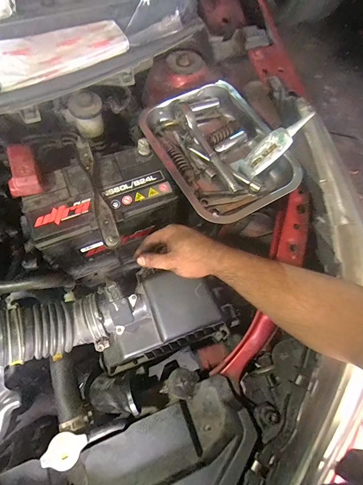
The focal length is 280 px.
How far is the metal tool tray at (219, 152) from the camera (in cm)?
46.4
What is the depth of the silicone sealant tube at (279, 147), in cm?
45.1
